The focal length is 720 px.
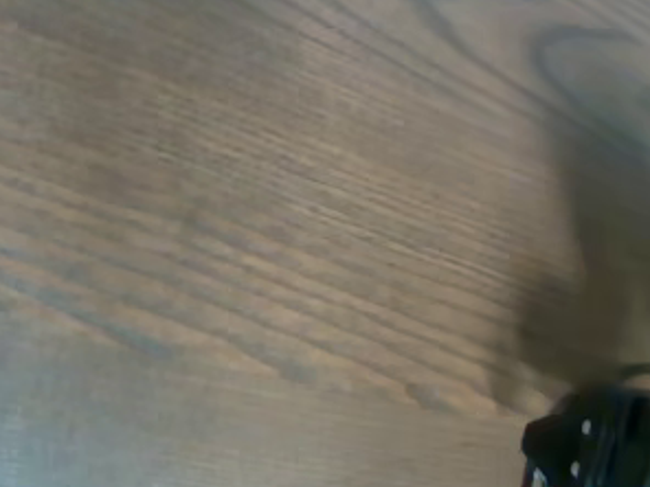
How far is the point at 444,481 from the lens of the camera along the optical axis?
42.0 centimetres

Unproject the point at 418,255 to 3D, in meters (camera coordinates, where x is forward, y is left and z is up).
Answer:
(0.430, -0.055, -0.008)

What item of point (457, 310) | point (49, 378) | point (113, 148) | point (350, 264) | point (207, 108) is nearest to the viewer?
point (49, 378)

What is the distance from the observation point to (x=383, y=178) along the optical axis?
42.7cm

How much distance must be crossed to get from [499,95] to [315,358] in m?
0.21

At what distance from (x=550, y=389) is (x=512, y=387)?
0.099 feet

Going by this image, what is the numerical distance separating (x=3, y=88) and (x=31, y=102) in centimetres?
1.4

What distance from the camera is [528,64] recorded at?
0.48 meters

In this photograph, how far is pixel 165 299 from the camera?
364 mm

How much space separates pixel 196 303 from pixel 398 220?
132 mm

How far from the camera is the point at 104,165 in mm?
359

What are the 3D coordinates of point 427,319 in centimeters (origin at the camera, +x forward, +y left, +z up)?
(42.8, -6.1, -4.6)

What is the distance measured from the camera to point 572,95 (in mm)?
496

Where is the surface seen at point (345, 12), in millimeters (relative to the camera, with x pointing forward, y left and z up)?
(429, -12, 136)

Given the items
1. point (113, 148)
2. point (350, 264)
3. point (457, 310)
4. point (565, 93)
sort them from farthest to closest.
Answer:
point (565, 93) > point (457, 310) > point (350, 264) > point (113, 148)

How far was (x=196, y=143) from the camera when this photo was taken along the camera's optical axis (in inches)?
14.99

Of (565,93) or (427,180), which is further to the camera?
(565,93)

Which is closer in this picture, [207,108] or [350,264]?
[207,108]

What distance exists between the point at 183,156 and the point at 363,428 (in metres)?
0.18

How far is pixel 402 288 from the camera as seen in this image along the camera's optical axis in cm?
42.3

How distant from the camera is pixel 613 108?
512 millimetres

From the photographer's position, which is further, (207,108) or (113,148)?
(207,108)

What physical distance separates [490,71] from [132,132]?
9.25 inches
